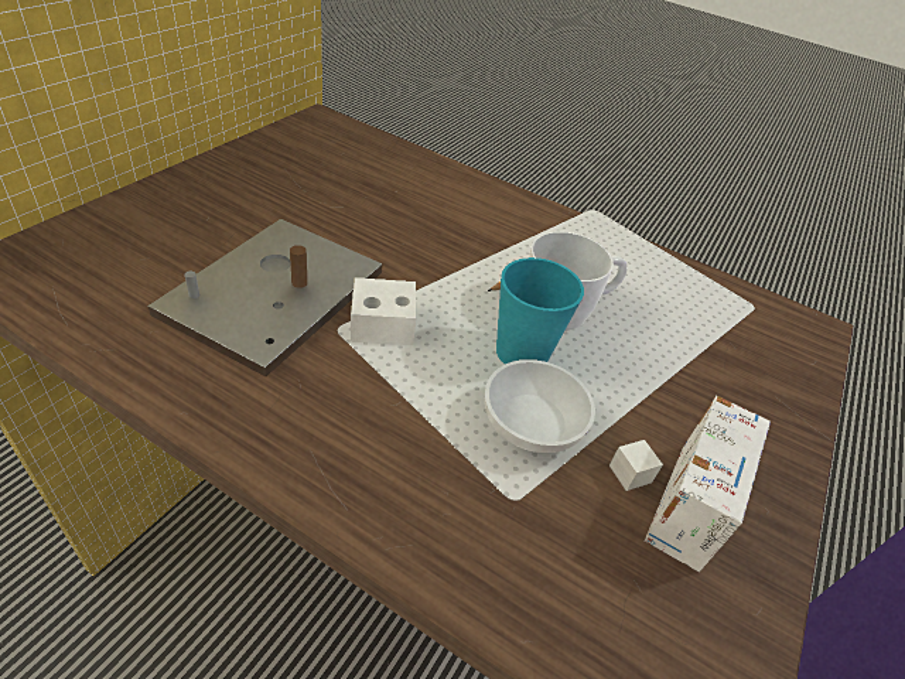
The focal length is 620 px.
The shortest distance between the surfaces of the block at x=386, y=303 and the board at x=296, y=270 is 0.007 metres.
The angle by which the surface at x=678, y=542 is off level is 90 deg.
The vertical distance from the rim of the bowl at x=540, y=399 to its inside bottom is 0.027 metres.
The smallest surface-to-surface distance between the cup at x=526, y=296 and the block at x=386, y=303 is 0.080 metres.
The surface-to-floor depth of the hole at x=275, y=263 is 0.005 metres.
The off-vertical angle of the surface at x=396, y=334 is 0 deg.
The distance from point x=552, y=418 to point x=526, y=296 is 0.129 metres.
